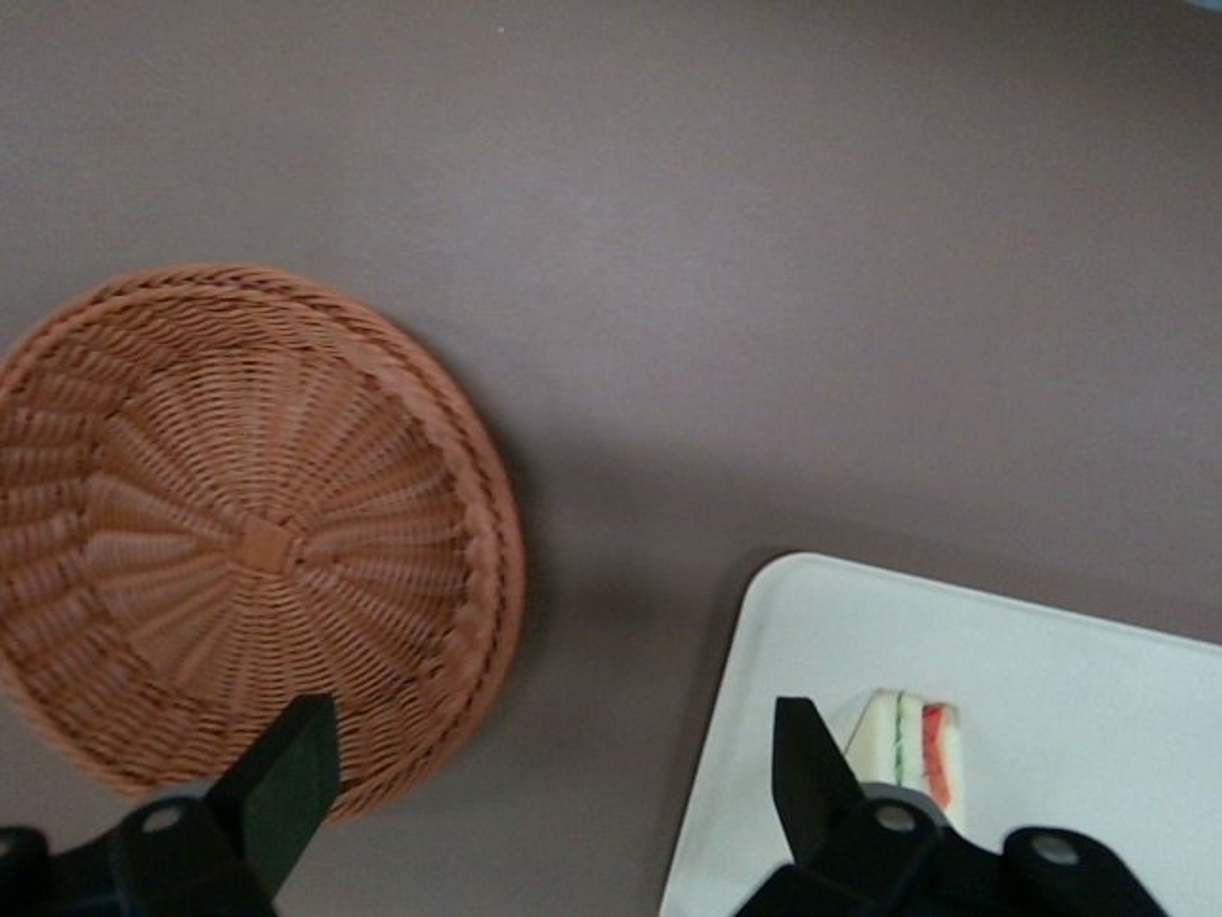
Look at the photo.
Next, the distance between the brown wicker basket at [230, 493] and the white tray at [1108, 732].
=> 51.7 cm
